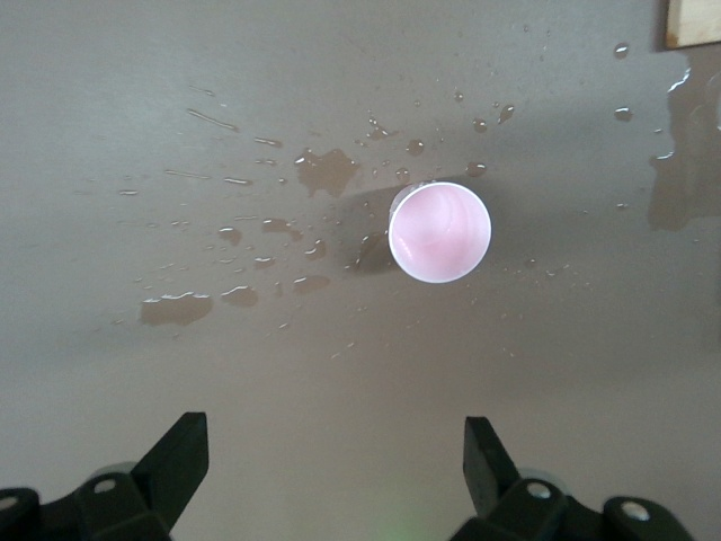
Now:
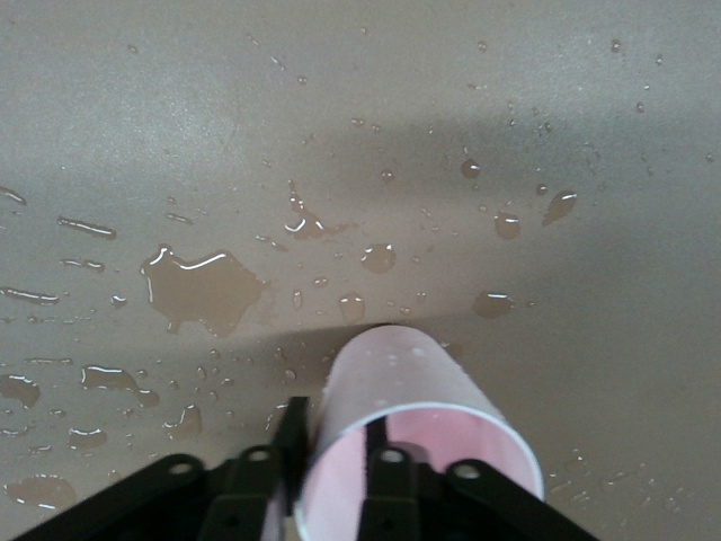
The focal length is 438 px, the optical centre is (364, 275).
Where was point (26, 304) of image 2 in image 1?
[236, 186]
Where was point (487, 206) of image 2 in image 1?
[468, 116]
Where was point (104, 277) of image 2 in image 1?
[275, 168]
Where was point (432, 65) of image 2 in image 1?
[436, 46]
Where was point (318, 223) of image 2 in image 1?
[383, 131]
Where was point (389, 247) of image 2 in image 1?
[420, 141]
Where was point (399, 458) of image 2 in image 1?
on the gripper
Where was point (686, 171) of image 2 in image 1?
[569, 90]
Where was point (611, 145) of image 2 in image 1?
[529, 79]
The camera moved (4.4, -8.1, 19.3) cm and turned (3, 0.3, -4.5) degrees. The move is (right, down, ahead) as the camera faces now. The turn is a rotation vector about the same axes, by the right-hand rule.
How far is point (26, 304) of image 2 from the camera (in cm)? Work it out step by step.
In image 1: (236, 186)
Lens distortion: small
With the camera's turn undone = (236, 186) rotated by (-3, -0.3, 4.5) degrees = (241, 200)
Disparity in x = 241 − 26 = 215 px
Pixels from centre = 241 − 364 = -123 px
Depth = (focal length × move right − pixels from centre × move ahead) ÷ disparity = (438 × 4.4 − (-123) × 19.3) ÷ 215 = (1927.2 − (-2373.9)) ÷ 215 = 4301.1 ÷ 215 = 20.0 cm
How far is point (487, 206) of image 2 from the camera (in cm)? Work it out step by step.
In image 1: (468, 116)
Lens distortion: small
With the camera's turn undone = (468, 116) rotated by (-3, -0.3, 4.5) degrees = (475, 150)
Disparity in y = 150 − 206 = -56 px
Pixels from centre = 150 − 275 = -125 px
Depth = (focal length × move down − pixels from centre × move ahead) ÷ disparity = (438 × (-8.1) − (-125) × 19.3) ÷ (-56) = (-3547.8 − (-2412.5)) ÷ (-56) = -1135.3 ÷ (-56) = 20.3 cm
